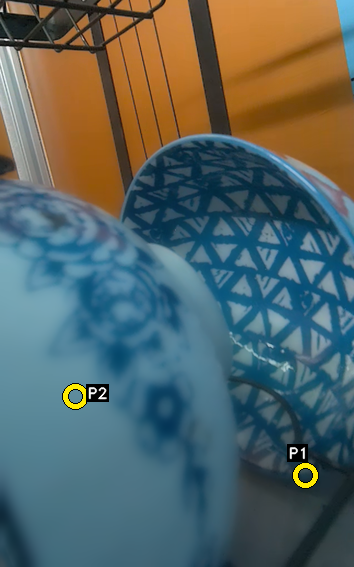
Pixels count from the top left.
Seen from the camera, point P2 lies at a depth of 5.8 centimeters.
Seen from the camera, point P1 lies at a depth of 12.8 centimeters.
